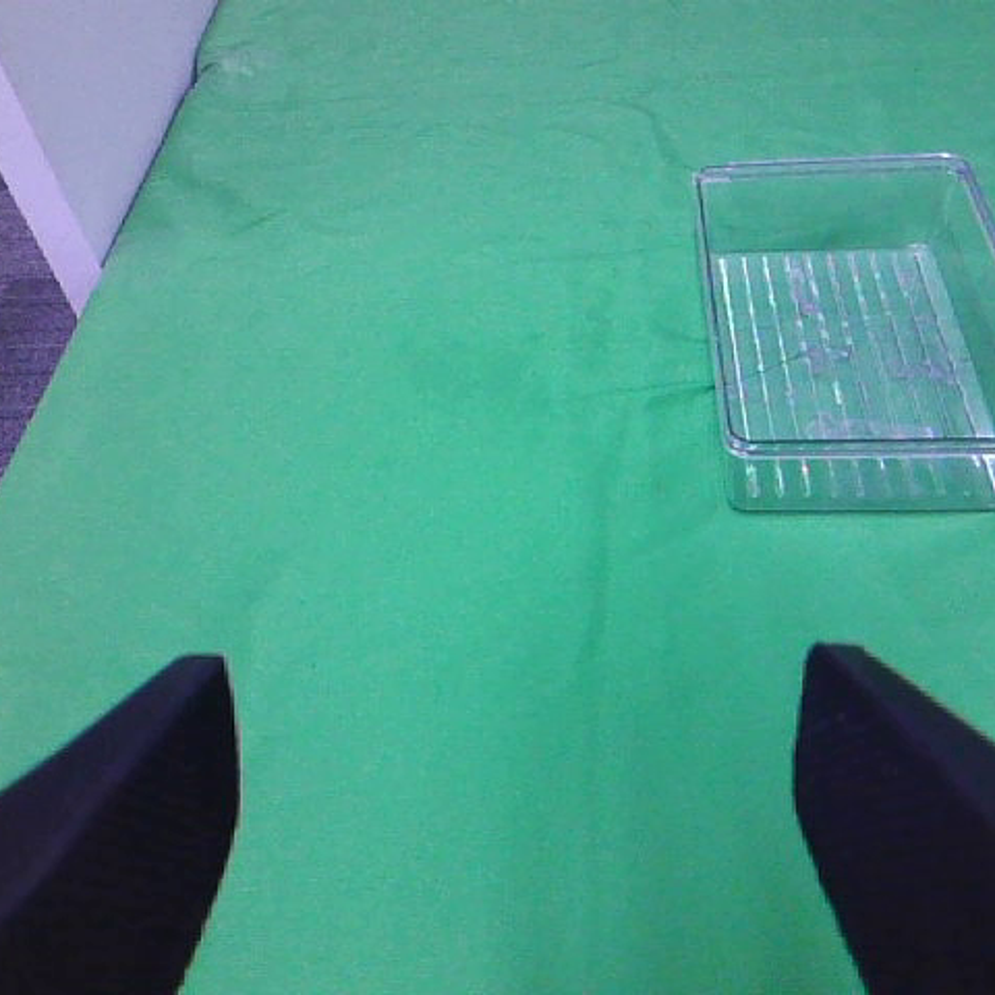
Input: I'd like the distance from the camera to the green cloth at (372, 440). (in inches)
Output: Somewhere near 18.8 inches.
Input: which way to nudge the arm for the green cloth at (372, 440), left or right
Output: That's left.
